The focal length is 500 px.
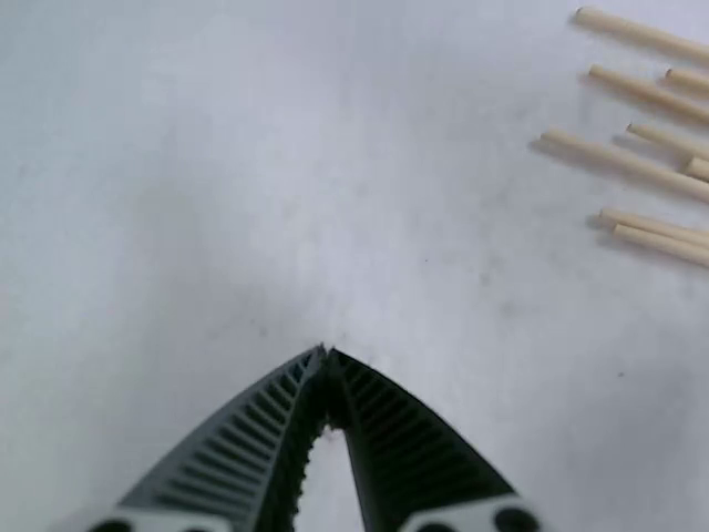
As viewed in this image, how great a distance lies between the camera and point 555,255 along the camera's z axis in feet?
0.54

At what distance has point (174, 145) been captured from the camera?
0.19 metres

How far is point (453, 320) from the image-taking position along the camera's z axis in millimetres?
165

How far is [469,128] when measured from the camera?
177mm

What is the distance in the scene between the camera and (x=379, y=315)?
0.554 feet

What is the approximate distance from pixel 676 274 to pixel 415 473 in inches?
4.72

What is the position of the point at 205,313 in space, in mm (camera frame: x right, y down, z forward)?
(-49, 19, 178)

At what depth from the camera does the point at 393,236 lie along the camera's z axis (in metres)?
0.17

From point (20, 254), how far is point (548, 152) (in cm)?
19.7

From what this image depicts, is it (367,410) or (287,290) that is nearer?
(367,410)

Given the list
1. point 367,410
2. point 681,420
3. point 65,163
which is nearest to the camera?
point 367,410

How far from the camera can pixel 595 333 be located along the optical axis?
159mm

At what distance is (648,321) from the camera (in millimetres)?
157

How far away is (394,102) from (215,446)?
135mm

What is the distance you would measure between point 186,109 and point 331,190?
0.07m

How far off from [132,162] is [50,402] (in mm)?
93

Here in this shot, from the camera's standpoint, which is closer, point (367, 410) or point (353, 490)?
point (367, 410)

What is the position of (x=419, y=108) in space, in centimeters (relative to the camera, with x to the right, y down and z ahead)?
(2.7, -5.4, 18.1)

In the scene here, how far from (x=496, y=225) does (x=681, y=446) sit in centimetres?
8.5

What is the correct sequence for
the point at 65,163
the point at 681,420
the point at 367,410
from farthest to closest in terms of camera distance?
the point at 65,163
the point at 681,420
the point at 367,410

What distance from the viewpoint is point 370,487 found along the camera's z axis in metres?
0.09

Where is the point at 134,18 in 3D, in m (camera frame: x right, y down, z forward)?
(-0.085, -0.099, 0.207)
